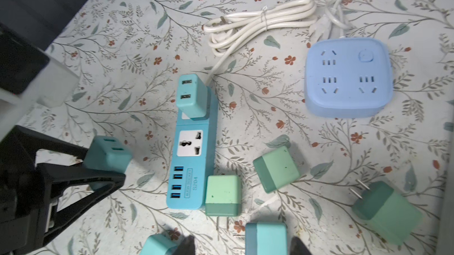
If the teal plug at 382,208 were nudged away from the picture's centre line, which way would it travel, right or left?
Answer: right
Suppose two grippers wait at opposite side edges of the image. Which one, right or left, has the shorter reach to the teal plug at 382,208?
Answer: right
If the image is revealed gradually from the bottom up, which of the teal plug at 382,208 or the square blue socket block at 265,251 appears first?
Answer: the square blue socket block
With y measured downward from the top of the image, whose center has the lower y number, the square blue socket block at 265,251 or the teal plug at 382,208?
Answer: the teal plug
